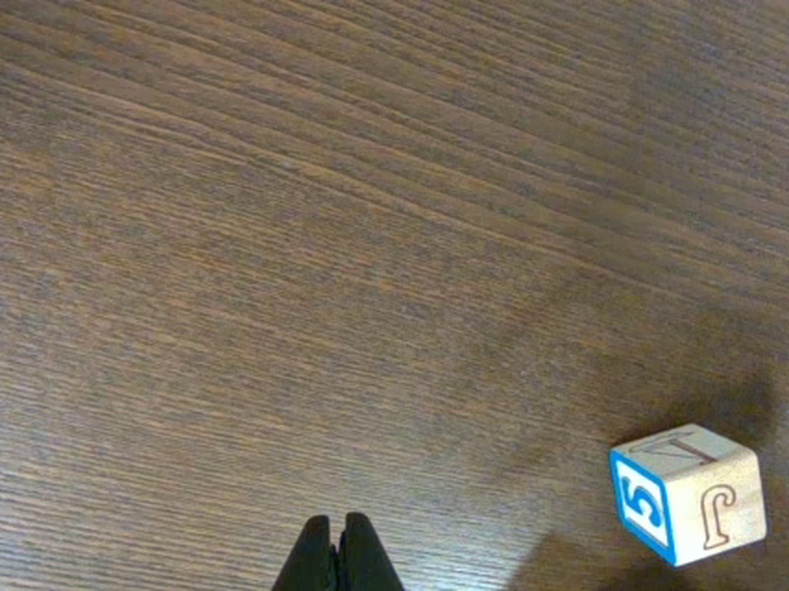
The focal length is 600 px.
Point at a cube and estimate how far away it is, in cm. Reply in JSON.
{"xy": [684, 471], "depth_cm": 17.7}
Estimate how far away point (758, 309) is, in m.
0.20
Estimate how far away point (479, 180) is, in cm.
18.5
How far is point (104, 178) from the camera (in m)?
0.17
